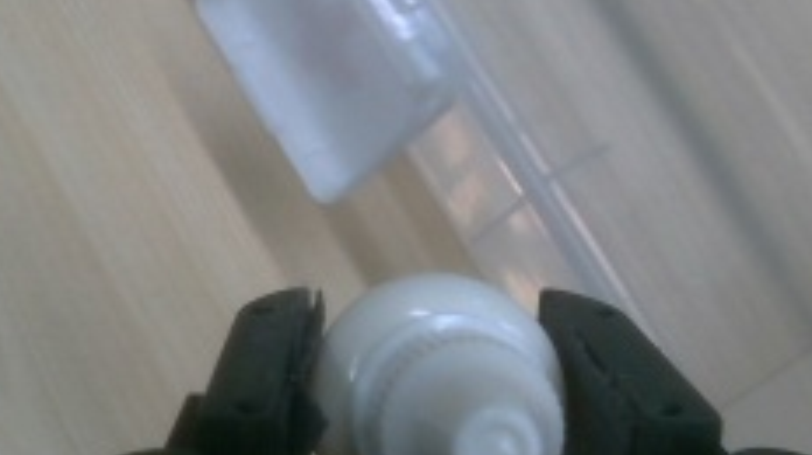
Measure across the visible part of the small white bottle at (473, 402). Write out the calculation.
Actual size ≈ 2.7 cm
Edge pixels: (320, 402), (561, 402)
Size in the image = 561 - 320 = 241 px
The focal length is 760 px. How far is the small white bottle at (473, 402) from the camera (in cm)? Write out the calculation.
Depth = focal length · actual size / size in the image = 760 · 2.7 / 241 = 8.5 cm
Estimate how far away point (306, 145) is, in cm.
19.9
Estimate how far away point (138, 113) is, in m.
0.251
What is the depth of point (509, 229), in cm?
25.7
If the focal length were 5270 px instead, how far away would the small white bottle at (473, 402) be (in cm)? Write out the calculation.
Depth = focal length · actual size / size in the image = 5270 · 2.7 / 241 = 59.0 cm
